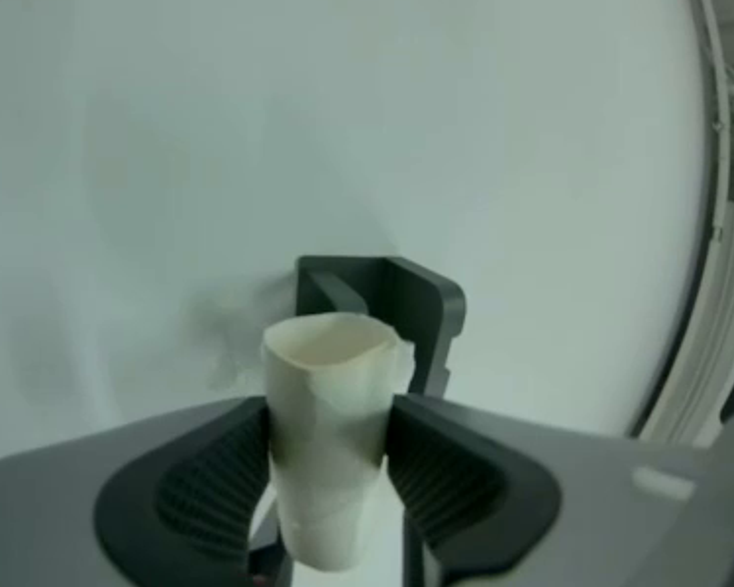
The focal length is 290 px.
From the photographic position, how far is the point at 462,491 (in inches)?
3.13

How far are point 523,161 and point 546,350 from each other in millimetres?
225

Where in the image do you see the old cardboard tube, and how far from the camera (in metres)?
(330, 397), 0.098 metres

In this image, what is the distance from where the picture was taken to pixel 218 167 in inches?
7.29

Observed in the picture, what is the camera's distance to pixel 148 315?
0.199 m

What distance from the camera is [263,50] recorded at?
0.166m

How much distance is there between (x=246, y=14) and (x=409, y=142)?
6.56 inches

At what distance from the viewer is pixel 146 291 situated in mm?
193

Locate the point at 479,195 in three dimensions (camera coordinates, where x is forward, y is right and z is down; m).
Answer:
(0.263, 0.107, -0.089)

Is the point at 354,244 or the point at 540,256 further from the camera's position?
the point at 540,256

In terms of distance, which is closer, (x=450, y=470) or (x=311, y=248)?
(x=450, y=470)

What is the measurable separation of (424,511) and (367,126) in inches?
9.44

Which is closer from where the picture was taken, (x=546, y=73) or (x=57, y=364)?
(x=57, y=364)

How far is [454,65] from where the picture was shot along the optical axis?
21.6 centimetres

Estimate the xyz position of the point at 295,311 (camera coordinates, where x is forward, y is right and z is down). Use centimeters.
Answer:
(24.2, -5.9, 1.5)

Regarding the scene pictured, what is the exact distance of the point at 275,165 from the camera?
199 mm

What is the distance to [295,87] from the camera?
184 mm

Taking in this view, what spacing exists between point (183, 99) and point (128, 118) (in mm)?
45
